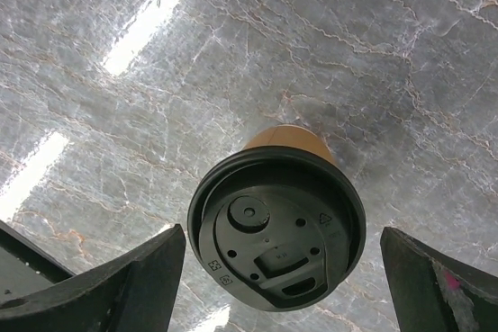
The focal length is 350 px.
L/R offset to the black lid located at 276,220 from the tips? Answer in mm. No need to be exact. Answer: 2 mm to the left to line up with the black lid located at 276,220.
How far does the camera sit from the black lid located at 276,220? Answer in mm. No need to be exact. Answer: That's 158 mm.
